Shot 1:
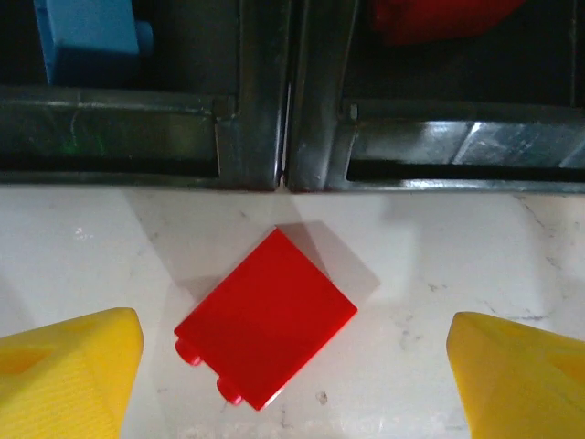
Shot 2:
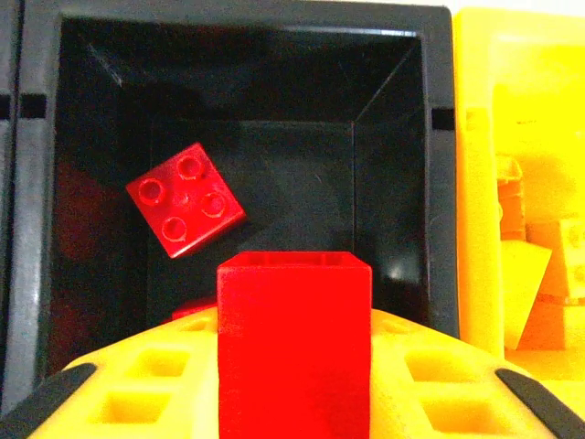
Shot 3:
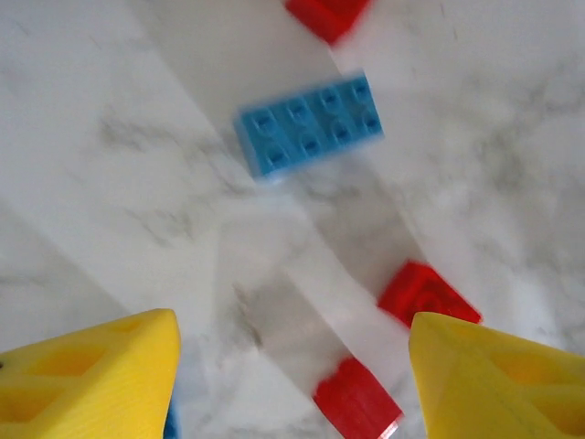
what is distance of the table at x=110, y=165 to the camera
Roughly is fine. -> 0.15 m.
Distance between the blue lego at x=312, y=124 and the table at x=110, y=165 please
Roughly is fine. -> 0.09 m.
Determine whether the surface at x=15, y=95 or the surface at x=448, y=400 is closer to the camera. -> The surface at x=448, y=400.
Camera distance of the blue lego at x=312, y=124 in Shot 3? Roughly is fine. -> 0.16 m.
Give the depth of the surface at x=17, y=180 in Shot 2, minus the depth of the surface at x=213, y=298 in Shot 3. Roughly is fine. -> -0.08 m.
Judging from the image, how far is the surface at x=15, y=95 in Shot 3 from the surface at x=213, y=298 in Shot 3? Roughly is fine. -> 0.12 m.
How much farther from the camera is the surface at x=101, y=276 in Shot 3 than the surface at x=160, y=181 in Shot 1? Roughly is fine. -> 0.06 m.
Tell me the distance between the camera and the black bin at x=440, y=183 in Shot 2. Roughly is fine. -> 0.10 m.
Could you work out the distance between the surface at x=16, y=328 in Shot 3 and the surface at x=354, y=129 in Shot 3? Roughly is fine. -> 0.16 m.
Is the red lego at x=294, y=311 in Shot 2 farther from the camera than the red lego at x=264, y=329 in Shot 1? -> No.
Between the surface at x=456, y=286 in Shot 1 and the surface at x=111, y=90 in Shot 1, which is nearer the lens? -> The surface at x=111, y=90 in Shot 1.
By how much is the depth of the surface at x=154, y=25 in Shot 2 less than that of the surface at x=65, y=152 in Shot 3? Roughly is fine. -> 0.05 m.
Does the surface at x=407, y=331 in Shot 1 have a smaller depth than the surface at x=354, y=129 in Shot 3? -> Yes.
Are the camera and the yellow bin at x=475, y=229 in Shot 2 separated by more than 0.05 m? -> Yes.
